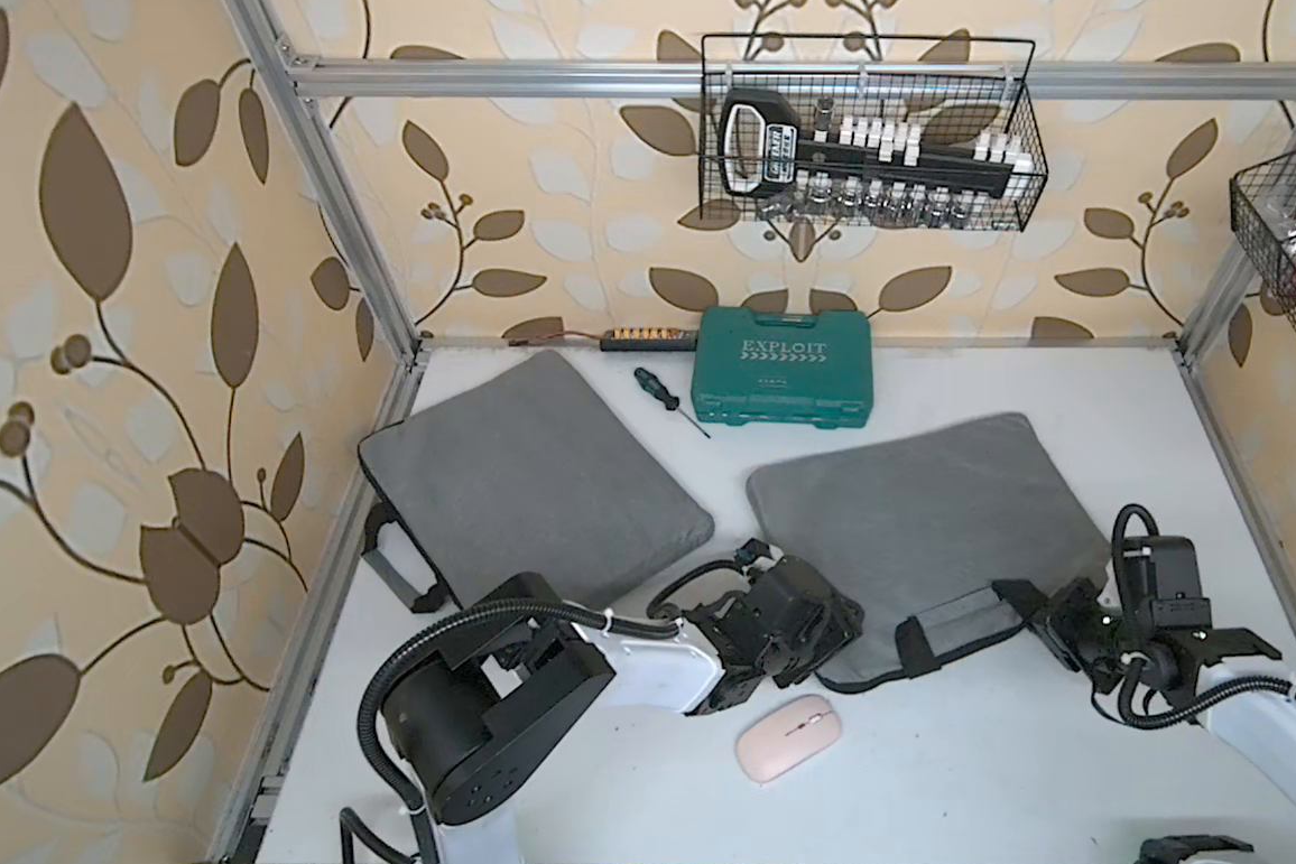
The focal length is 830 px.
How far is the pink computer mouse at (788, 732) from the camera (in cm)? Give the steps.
Edge pixels: (736, 759), (839, 705)
Actual size ≈ 12.2 cm
Size in pixels = √((839 − 736)² + (759 − 705)²) = 116 px
Distance = focal length × actual size / size in pixels = 830 × 12.2 / 116 = 87.3 cm
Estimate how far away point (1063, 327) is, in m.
1.251
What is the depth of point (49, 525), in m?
0.649
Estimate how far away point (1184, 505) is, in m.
1.048
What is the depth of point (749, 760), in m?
0.858
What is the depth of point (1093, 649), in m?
0.765
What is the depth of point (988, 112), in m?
0.958
